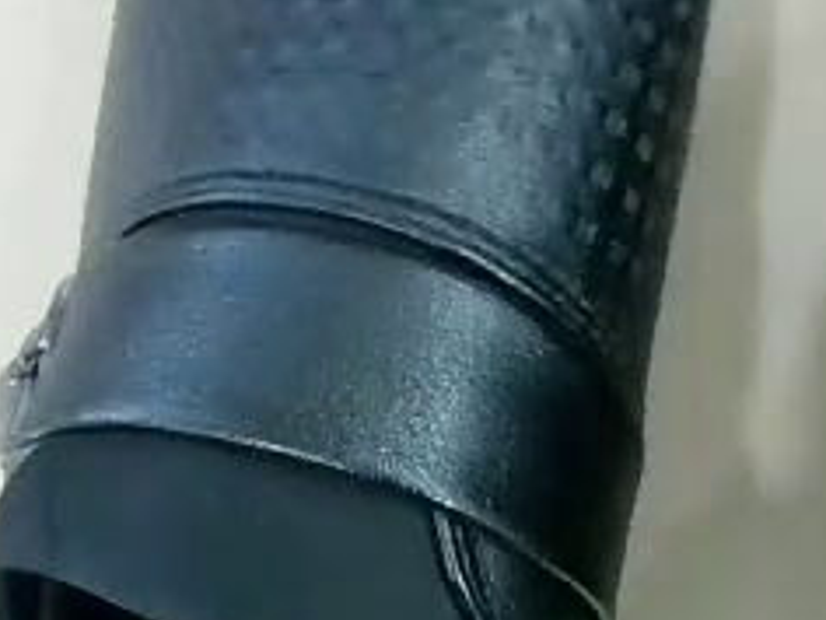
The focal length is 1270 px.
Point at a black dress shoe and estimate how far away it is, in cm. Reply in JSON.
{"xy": [306, 537], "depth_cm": 10.9}
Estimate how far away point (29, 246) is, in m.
0.22
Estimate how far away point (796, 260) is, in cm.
19.7
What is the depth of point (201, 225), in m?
0.12
